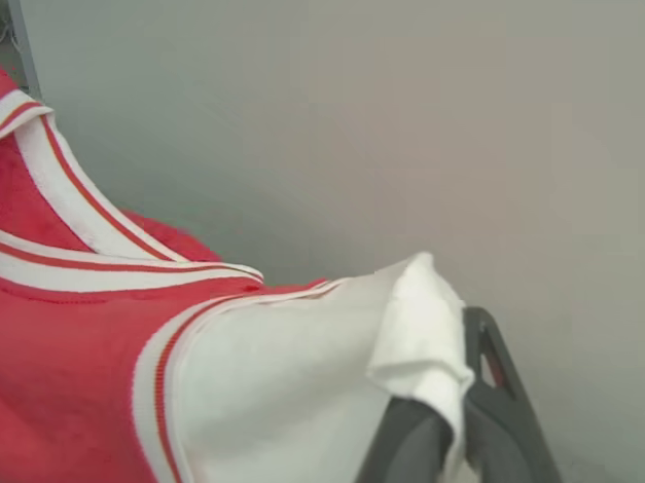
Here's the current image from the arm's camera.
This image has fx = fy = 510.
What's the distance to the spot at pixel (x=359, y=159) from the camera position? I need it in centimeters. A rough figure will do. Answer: 48 cm
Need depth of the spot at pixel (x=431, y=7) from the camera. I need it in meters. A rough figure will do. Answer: 0.37 m
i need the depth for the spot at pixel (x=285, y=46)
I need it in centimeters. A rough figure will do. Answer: 48 cm
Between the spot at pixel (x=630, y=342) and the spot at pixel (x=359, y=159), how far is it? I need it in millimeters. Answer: 292 mm
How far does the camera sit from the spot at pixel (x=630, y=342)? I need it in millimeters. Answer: 381 mm
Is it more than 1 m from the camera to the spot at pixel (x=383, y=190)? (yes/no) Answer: no
